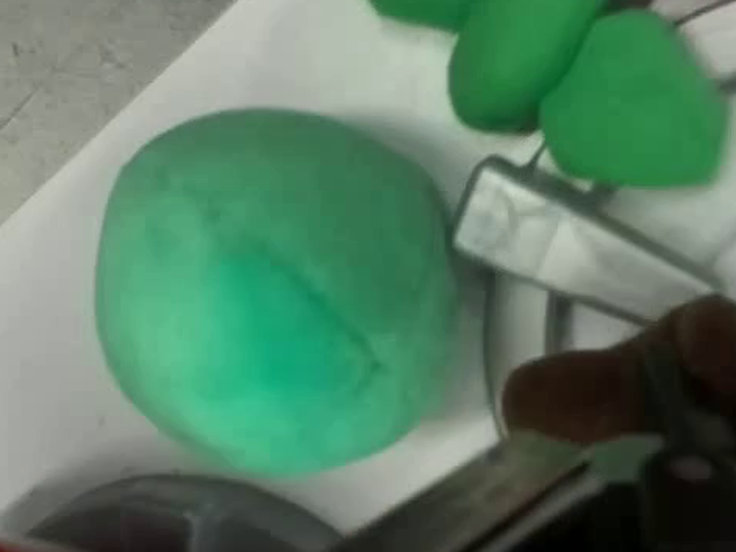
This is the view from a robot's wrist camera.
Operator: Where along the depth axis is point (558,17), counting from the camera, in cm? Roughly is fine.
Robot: 20 cm
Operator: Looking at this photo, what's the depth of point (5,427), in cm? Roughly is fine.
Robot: 29 cm
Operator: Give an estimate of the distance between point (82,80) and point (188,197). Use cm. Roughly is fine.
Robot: 68 cm
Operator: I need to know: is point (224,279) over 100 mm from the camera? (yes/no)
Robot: yes
